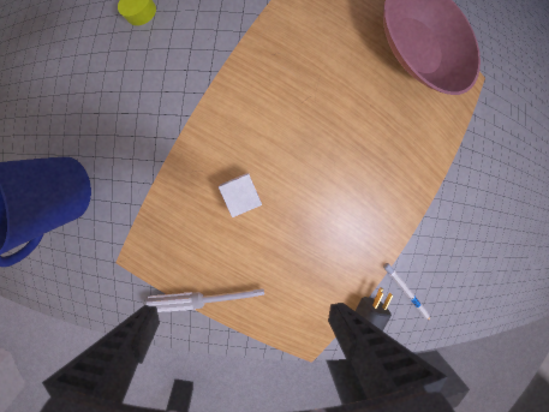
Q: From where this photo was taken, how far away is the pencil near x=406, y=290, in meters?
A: about 0.269 meters
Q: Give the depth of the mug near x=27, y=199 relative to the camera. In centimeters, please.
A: about 12.7 centimeters
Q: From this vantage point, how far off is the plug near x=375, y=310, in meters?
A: about 0.241 meters
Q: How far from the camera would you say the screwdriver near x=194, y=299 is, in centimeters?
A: about 23.4 centimeters
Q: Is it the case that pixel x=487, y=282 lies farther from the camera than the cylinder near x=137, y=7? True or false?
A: true
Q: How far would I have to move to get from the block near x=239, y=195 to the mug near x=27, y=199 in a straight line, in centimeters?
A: about 16.6 centimeters
